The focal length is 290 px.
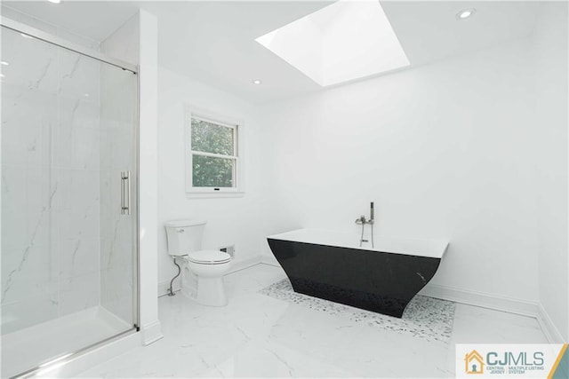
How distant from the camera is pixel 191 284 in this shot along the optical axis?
287 cm

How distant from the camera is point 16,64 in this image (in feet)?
6.66

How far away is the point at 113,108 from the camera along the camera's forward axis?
2287 mm

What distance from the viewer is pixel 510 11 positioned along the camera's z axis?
84.3 inches

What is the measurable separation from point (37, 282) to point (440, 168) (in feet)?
11.9

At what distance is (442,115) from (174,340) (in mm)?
3110

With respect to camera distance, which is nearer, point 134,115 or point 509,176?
point 134,115

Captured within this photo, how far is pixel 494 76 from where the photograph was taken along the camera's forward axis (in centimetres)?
263

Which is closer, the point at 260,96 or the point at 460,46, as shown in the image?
the point at 460,46

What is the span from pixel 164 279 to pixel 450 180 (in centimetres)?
307

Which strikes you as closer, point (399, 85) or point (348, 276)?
point (348, 276)

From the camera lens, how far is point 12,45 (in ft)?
6.49

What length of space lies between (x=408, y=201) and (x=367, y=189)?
18.4 inches

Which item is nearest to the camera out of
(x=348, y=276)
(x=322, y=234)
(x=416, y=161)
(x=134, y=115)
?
(x=134, y=115)

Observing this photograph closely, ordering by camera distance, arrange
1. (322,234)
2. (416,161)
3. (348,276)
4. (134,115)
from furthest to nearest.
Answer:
(322,234) → (416,161) → (348,276) → (134,115)

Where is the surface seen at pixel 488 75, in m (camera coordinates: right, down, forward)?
(1.89, -1.06, 2.66)

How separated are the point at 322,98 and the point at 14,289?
3495 millimetres

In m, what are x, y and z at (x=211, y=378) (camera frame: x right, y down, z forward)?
(-0.42, 1.08, 1.63)

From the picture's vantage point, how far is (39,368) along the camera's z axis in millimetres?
1632

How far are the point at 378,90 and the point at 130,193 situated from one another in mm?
2744

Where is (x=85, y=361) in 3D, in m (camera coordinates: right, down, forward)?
(-1.22, 1.05, 1.75)

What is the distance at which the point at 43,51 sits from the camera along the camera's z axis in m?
2.14

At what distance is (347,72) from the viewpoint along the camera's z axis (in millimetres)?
3375
